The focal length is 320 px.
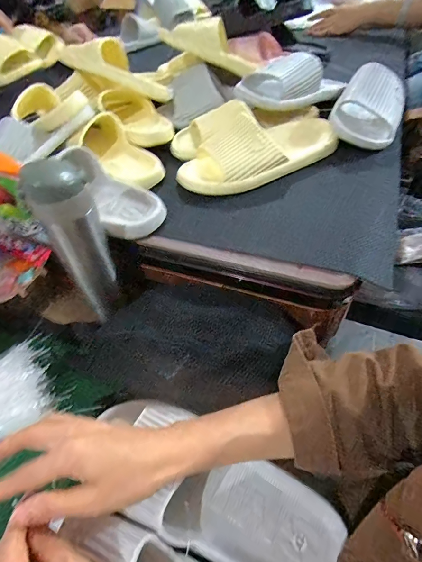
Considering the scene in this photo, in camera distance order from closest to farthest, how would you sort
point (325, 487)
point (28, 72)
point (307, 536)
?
1. point (307, 536)
2. point (325, 487)
3. point (28, 72)

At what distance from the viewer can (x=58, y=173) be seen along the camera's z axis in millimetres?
356

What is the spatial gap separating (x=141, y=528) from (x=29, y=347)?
11.04 inches

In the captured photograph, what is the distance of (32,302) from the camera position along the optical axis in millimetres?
504

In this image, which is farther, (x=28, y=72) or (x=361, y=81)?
(x=28, y=72)

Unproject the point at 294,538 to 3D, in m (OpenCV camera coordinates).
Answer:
(0.075, 0.232, 0.288)

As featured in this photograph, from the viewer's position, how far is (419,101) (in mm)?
1146

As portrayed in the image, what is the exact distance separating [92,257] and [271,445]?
298 mm

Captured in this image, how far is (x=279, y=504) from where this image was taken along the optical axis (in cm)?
30.2

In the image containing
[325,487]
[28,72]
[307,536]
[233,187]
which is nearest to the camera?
[307,536]

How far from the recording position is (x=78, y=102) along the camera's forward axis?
1.674 ft

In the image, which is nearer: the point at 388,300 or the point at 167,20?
the point at 388,300

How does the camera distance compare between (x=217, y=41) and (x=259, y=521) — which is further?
(x=217, y=41)

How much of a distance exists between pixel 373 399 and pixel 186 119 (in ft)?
1.923

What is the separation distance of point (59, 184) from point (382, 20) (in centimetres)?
100.7

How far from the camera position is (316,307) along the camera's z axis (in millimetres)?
392

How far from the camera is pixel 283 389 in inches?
11.63

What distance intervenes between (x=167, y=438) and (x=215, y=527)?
105 millimetres

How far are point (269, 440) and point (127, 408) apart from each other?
17.2cm

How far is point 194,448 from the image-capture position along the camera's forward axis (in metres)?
0.260

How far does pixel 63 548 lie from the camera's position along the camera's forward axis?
23.2 cm

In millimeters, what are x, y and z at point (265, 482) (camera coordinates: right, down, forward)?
(53, 196, 311)

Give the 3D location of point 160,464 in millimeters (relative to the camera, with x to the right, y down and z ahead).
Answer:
(-40, 142, 247)
